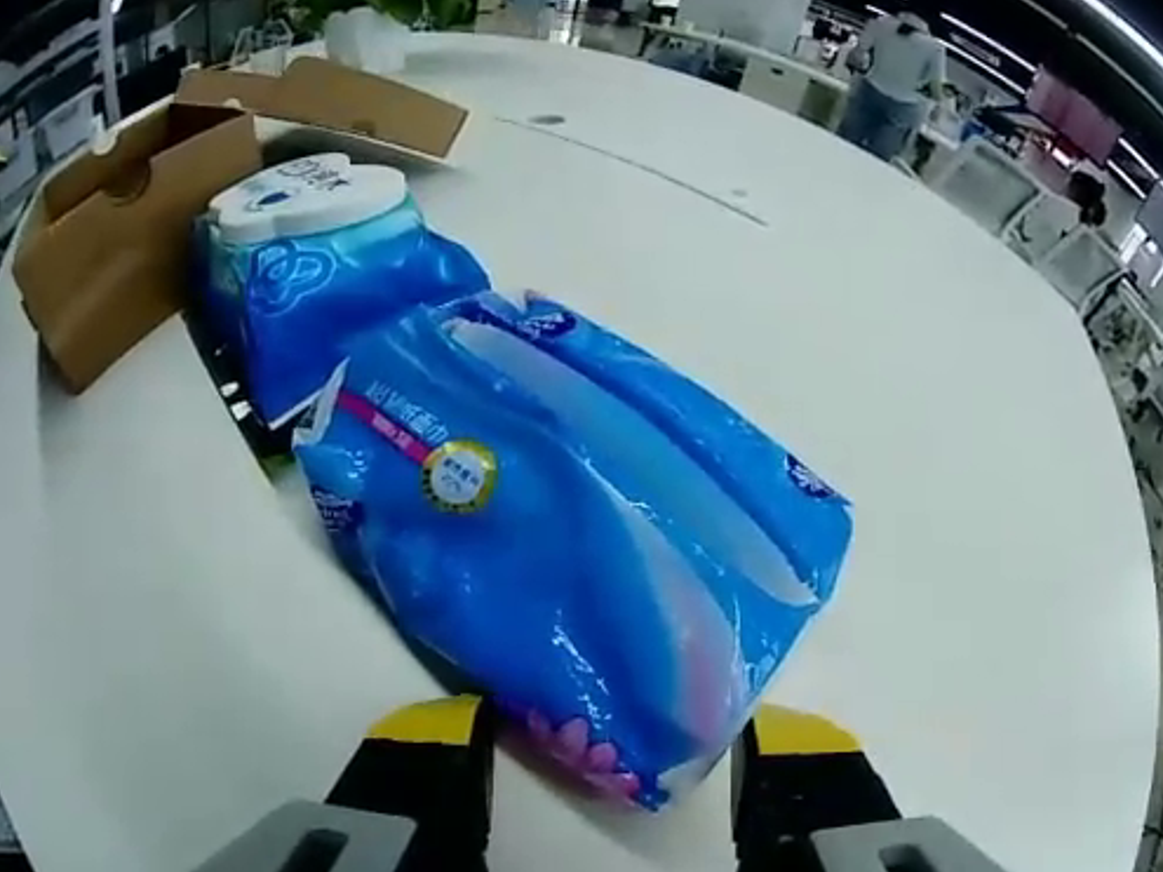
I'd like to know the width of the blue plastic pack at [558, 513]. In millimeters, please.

approx. 89 mm

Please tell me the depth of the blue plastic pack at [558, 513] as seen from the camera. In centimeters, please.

approx. 10.2 cm

